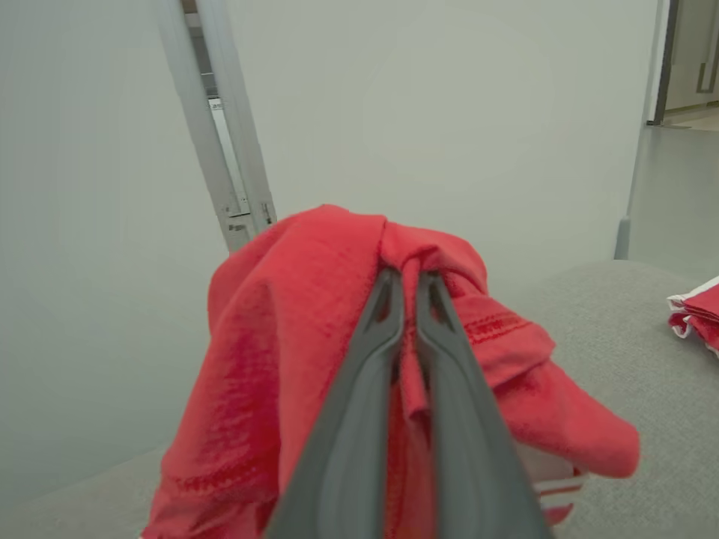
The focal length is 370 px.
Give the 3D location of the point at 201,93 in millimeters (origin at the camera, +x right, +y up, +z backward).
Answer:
(-212, 237, -500)

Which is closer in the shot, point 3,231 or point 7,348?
point 3,231

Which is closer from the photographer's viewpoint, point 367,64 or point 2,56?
point 2,56

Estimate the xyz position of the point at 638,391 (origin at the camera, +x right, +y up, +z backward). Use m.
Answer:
(0.251, -0.112, -0.305)

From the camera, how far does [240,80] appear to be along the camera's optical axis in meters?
0.504

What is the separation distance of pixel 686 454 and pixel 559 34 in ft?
2.453

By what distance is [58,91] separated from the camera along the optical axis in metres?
0.443

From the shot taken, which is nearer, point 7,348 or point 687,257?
point 7,348

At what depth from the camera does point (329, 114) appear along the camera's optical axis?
561 mm

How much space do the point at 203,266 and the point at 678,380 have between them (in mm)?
611

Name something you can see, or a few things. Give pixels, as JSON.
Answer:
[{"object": "red cloth", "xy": [255, 374]}]

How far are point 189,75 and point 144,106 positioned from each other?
0.070 metres

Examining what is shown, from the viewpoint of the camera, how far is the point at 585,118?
76.1 cm

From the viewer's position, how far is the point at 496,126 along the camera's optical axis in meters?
0.681

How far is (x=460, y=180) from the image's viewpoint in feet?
2.274

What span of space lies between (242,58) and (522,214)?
62.5 centimetres

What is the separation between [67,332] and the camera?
0.544 meters

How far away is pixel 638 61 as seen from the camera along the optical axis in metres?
0.765
